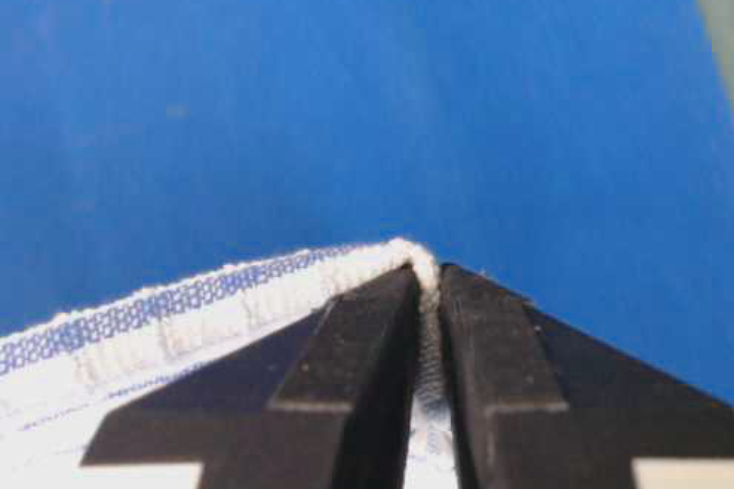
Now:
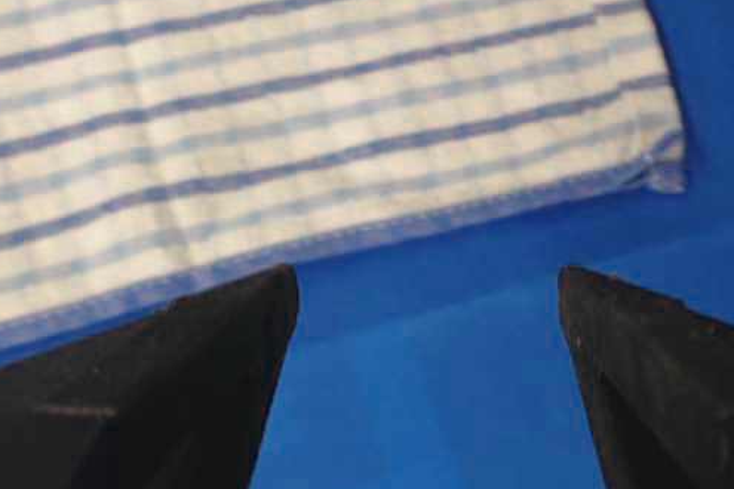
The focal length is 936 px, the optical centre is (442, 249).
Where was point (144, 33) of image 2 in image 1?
out of view
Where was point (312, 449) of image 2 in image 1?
out of view
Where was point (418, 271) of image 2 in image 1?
out of view
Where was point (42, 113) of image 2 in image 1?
out of view
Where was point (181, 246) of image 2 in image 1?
out of view
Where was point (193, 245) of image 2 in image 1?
out of view
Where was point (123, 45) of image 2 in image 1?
out of view
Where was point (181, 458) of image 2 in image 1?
on the gripper
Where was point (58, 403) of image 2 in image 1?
on the gripper
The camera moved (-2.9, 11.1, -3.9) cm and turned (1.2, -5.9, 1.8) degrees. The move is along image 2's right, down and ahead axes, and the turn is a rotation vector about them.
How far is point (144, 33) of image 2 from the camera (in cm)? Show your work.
Same point in image 1: out of view, so can't triangulate
Depth ≈ 29.0 cm
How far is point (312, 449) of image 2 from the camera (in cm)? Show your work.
Same point in image 1: out of view, so can't triangulate
Depth ≈ 27.2 cm
